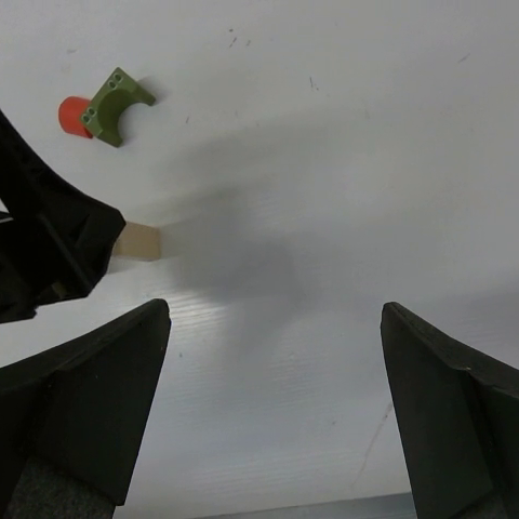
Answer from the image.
Q1. whats the distance gripper tips -> the green arch at [116, 105]
Reply in plain English.
A1. Distance from the claw tips to the green arch at [116, 105] is estimated at 32.2 cm.

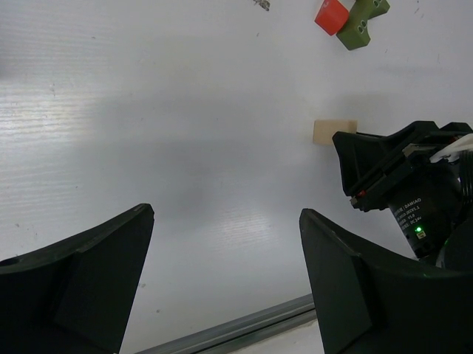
Q2. whats the distance gripper tips -> the red block at [331, 15]
Reply in plain English.
A2. Distance from the claw tips to the red block at [331, 15] is estimated at 30.6 cm.

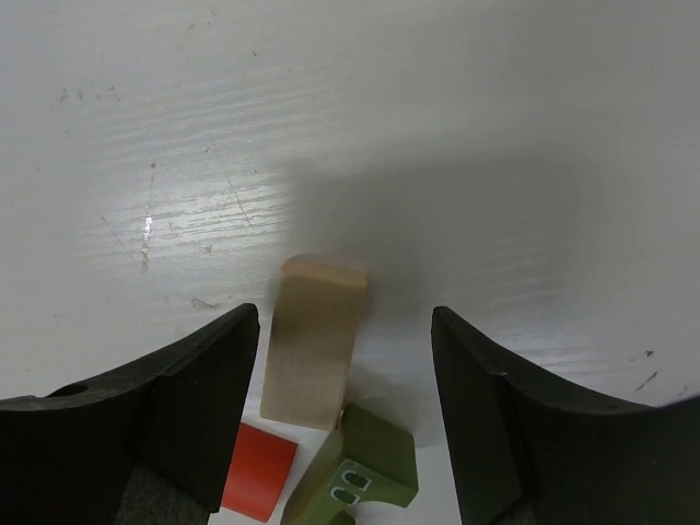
Q3. whats the distance gripper tips -> the tan block at [315, 345]
Reply in plain English.
A3. Distance from the claw tips to the tan block at [315, 345] is estimated at 1.4 cm.

